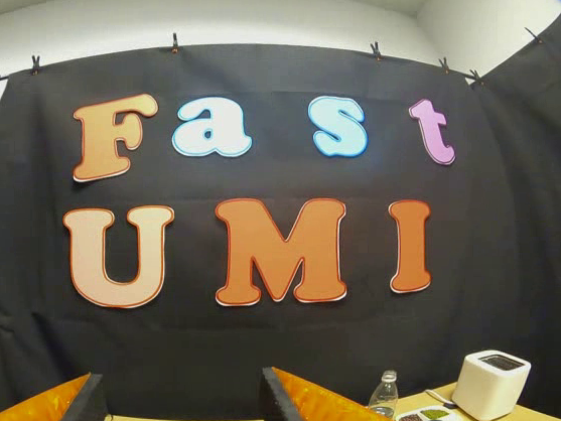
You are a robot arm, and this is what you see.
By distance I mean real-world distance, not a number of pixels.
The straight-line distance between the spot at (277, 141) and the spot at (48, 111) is 87 cm.
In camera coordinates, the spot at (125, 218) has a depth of 86 cm.
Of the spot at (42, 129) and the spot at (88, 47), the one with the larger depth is the spot at (88, 47).
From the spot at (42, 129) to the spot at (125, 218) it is 55 cm.
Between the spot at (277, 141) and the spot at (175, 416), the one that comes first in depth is the spot at (175, 416).
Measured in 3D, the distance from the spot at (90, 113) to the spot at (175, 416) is 119 cm.
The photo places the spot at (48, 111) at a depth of 94 cm.
